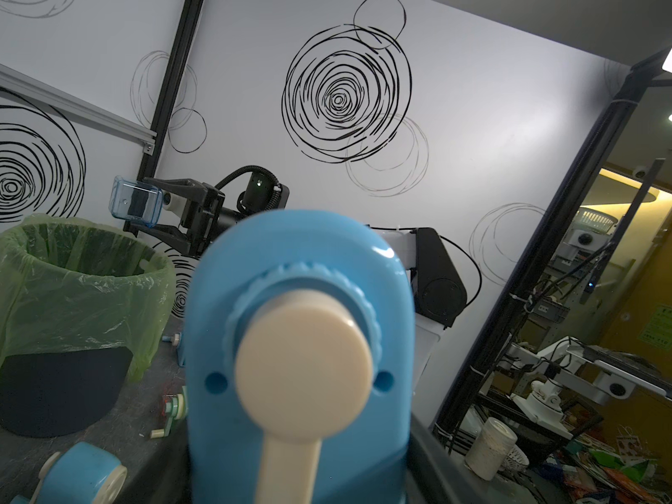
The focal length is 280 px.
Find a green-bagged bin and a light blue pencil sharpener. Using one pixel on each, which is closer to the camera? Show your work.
Green-bagged bin: at (57, 286), depth ≈ 32.3 cm
Light blue pencil sharpener: at (297, 334), depth ≈ 5.5 cm
Comparison: 5.5 < 32.3
Answer: light blue pencil sharpener
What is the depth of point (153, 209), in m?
0.383
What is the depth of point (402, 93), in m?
0.688
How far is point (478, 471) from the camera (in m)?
0.062
